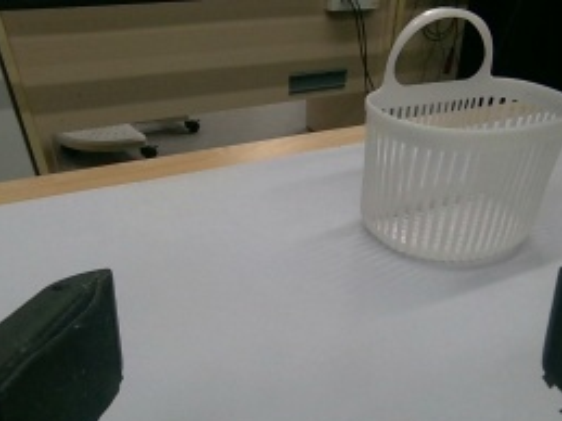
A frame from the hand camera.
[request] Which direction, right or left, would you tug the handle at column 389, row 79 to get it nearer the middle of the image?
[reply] left
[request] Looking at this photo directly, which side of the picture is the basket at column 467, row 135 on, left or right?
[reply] right
